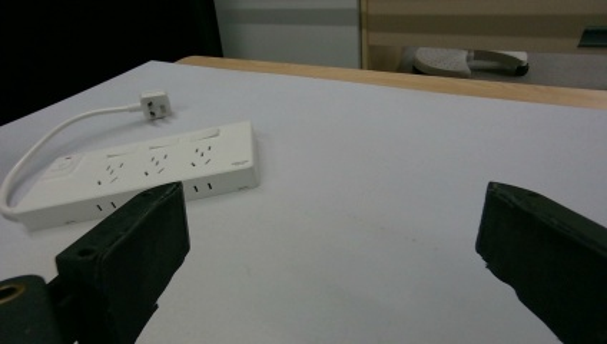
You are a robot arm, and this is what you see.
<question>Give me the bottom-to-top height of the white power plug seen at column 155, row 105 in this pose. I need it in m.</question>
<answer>0.03</answer>
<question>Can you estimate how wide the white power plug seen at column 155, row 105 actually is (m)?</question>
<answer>0.04</answer>
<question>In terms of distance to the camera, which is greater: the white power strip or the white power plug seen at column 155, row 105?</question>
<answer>white power plug</answer>
